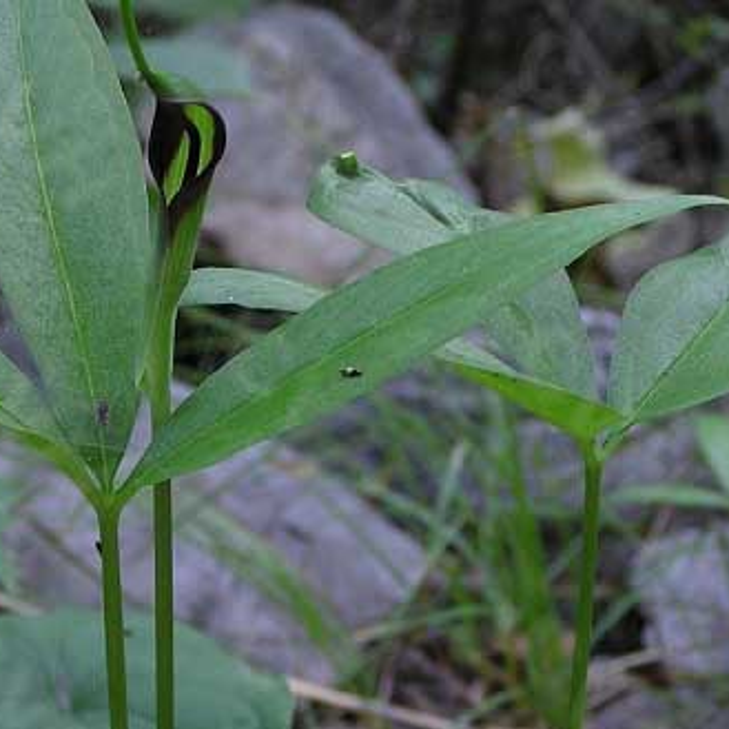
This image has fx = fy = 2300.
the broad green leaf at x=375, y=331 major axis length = 13.4 centimetres
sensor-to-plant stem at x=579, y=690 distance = 52.1 centimetres
